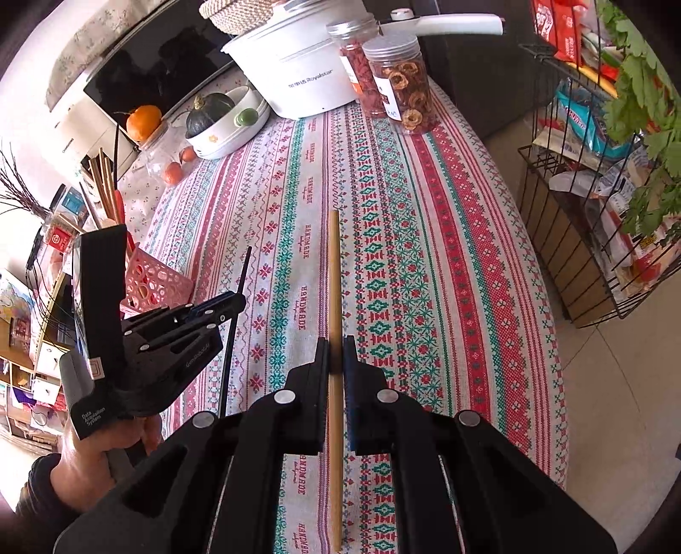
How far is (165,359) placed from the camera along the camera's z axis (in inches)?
4.88

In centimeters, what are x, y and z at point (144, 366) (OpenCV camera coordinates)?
(-10.9, 4.8, 11.5)

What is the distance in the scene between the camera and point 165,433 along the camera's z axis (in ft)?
0.770

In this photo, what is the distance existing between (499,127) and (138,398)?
0.858 meters

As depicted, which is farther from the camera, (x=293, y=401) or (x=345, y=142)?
(x=345, y=142)

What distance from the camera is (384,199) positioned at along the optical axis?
0.245 meters

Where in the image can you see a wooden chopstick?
(334,264)

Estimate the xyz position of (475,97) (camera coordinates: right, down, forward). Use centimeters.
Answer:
(31.9, -42.1, 42.7)

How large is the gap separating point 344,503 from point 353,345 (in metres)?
0.138

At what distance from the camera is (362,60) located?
0.221 meters

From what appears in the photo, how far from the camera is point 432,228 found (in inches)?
8.40

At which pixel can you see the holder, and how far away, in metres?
(157, 281), 0.258 metres

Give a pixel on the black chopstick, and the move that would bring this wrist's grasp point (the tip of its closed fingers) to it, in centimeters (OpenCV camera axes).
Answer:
(244,271), offset (-10.0, -4.8, 14.6)

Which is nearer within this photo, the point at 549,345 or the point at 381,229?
the point at 549,345

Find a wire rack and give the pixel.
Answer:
(596, 204)

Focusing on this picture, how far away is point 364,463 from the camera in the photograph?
15.5 centimetres

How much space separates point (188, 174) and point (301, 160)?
0.307 m

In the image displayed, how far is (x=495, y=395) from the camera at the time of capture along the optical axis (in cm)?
14.0

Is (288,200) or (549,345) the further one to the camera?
(288,200)

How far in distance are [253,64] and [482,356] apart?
43.1 cm

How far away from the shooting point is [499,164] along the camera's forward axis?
0.536m
